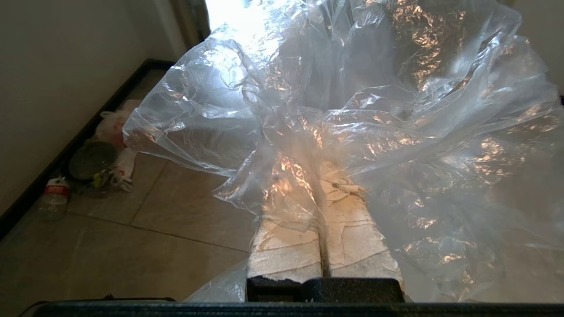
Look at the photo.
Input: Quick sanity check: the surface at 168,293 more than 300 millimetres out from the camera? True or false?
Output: True.
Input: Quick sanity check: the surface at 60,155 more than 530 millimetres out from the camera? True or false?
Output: True.
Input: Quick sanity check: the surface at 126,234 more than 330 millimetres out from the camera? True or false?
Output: True.
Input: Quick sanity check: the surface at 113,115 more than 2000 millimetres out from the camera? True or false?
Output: False.
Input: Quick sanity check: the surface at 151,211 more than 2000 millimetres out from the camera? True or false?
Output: False.
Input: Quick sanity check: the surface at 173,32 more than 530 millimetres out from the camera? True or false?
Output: True.
